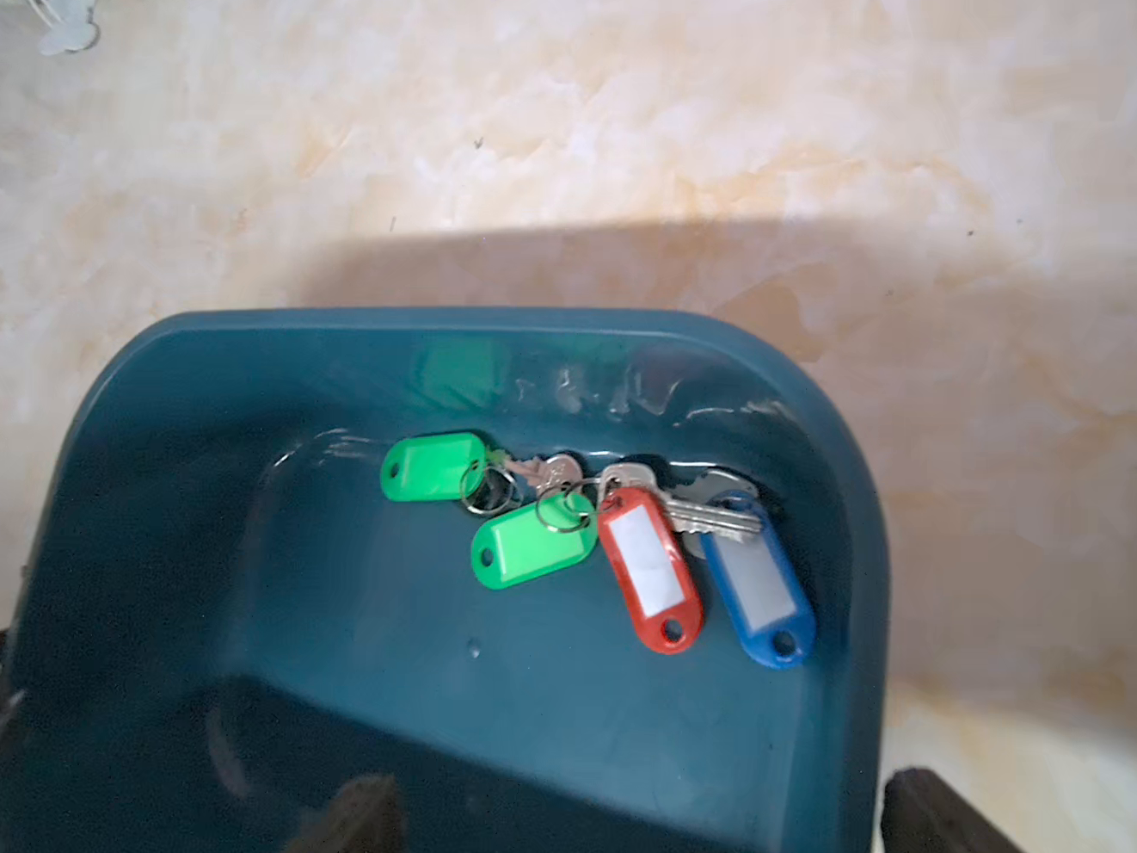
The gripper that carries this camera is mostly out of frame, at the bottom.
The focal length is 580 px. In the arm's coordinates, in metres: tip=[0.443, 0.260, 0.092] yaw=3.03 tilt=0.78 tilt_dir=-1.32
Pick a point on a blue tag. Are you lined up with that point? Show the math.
Blue tag: pixel (753, 573)
Where the gripper would land if lowered straight down: (725, 753)
Error right in the image ~ 0.012 m
Error up in the image ~ 0.045 m
Image right, in the arm's axes = (cos(yaw), sin(yaw)) = (cos(3.03), sin(3.03)) = (-0.994, 0.111)
Image up, in the arm's axes = (-sin(yaw), cos(yaw)) = (-0.111, -0.994)
Move = error right * image right + error up * image up = 0.012 * (-0.994, 0.111) + 0.045 * (-0.111, -0.994) = (-0.017, -0.043) m
Goal = tip + move = (0.443, 0.260) + (-0.017, -0.043) = (0.426, 0.217) m
Distance to move = sqrt((-0.017)**2 + (-0.043)**2) = 0.046 m
Lined up (within 0.02 m)? 0.046 >= 0.02, so no
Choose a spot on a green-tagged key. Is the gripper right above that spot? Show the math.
Green-tagged key: pixel (519, 552)
Where the gripper would land if lowered straight down: (725, 753)
Error right in the image ~ -0.061 m
Error up in the image ~ 0.054 m
Image right, in the arm's axes = (cos(yaw), sin(yaw)) = (cos(3.03), sin(3.03)) = (-0.994, 0.111)
Image up, in the arm's axes = (-sin(yaw), cos(yaw)) = (-0.111, -0.994)
Move = error right * image right + error up * image up = -0.061 * (-0.994, 0.111) + 0.054 * (-0.111, -0.994) = (0.055, -0.060) m
Goal = tip + move = (0.443, 0.260) + (0.055, -0.060) = (0.498, 0.200) m
Distance to move = sqrt(0.055**2 + (-0.060)**2) = 0.081 m
Lined up (within 0.02 m)? 0.081 >= 0.02, so no
